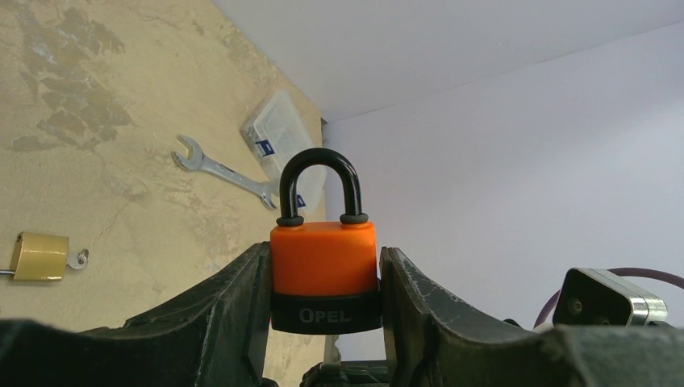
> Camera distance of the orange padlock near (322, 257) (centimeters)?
12.6 centimeters.
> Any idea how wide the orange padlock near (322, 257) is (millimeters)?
40 millimeters.
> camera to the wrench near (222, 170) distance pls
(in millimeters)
495 millimeters.
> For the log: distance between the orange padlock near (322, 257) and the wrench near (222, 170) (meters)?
0.410 meters.
